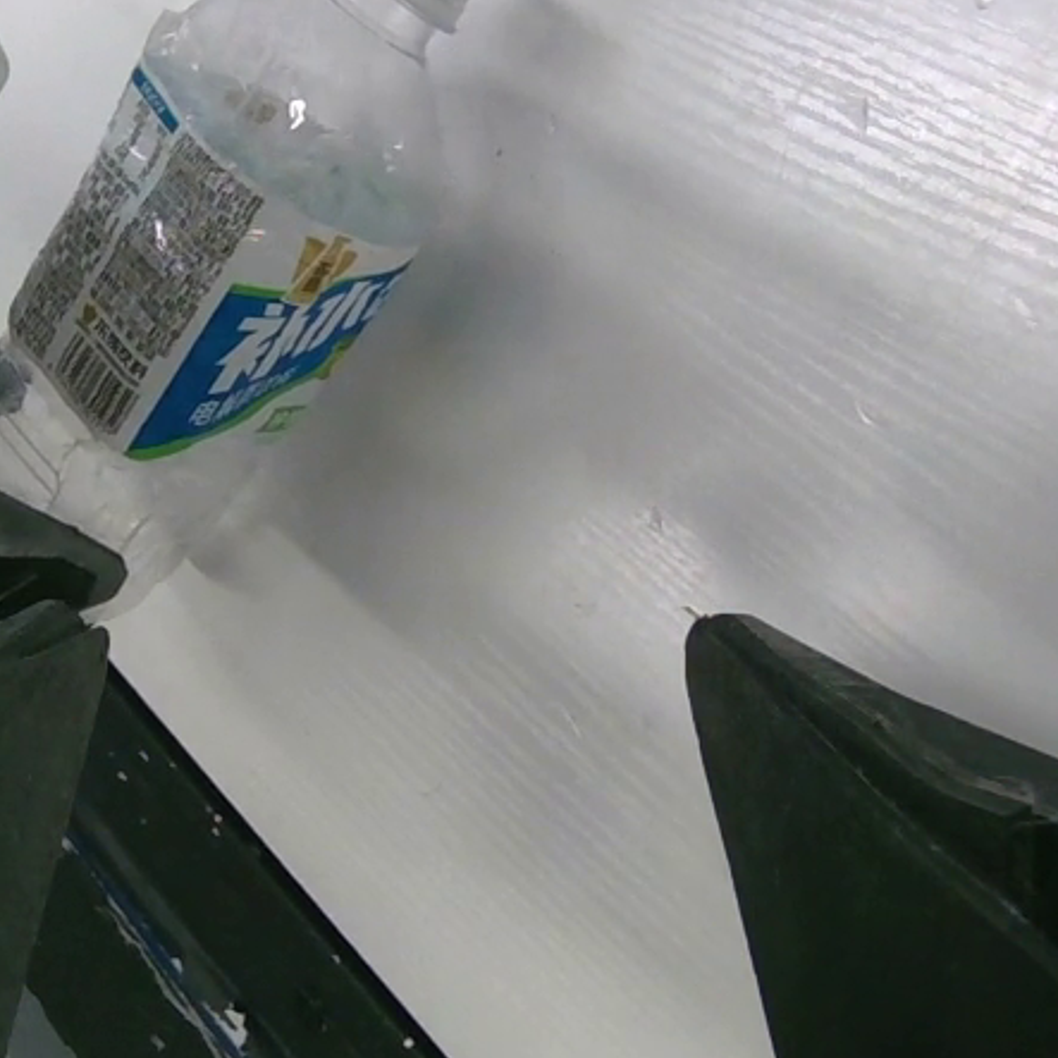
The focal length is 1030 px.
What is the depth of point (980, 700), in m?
0.198
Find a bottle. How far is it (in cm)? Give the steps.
Location: (249, 213)
Edge pixels: (89, 170), (373, 317)
Size in the image = √((373 - 89)² + (317 - 170)²) = 320 px
Real size ≈ 6.9 cm
Depth = focal length · real size / size in the image = 1030 · 6.9 / 320 = 22.2 cm
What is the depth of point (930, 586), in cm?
20.2
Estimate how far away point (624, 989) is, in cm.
24.6
